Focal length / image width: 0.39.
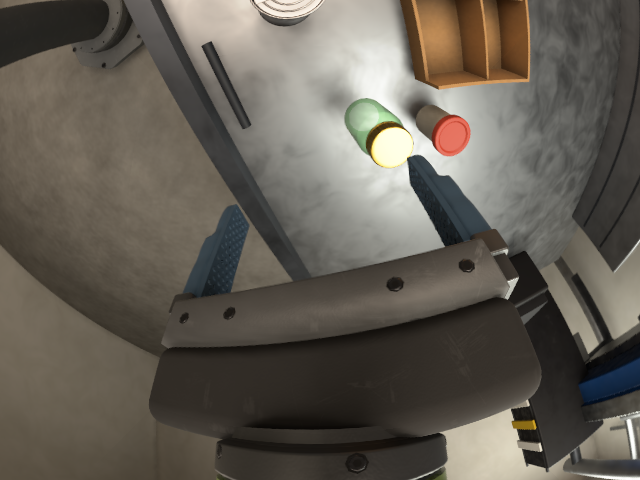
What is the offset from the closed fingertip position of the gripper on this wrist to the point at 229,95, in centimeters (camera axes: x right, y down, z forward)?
(-9.8, -12.4, 6.8)

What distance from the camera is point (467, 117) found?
28.0 cm

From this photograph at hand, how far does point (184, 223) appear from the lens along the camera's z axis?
131.8 cm

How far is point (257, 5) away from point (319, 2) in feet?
0.143

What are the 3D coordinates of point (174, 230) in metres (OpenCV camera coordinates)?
(-0.899, -0.059, 1.341)

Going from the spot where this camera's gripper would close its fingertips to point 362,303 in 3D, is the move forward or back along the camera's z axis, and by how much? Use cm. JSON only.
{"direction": "back", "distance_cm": 9.1}

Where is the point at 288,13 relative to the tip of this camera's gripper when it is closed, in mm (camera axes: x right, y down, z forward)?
(-23, -130, -31)

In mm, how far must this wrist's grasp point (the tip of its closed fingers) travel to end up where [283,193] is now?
199

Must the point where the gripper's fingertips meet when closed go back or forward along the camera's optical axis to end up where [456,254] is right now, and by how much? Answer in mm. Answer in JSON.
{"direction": "back", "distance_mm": 90}

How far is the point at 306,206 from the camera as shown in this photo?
363 mm

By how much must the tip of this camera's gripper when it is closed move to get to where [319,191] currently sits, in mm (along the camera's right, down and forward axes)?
(-2, -39, 195)

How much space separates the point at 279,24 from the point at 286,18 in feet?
0.238

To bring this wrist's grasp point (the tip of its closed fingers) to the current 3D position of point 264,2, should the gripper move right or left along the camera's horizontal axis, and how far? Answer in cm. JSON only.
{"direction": "left", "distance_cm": 4.0}

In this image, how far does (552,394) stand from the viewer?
604 millimetres

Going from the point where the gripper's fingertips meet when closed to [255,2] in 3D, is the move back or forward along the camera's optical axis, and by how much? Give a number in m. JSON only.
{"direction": "back", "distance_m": 0.042}

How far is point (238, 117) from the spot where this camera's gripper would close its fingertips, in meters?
0.166

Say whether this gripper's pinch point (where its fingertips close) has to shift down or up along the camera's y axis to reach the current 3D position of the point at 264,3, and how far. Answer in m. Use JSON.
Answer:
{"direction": "up", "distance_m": 0.134}

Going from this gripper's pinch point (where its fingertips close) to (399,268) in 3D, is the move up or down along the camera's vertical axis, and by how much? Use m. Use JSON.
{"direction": "down", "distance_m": 0.038}

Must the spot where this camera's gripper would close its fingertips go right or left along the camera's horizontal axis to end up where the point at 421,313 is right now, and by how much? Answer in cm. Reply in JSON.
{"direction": "right", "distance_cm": 2.3}
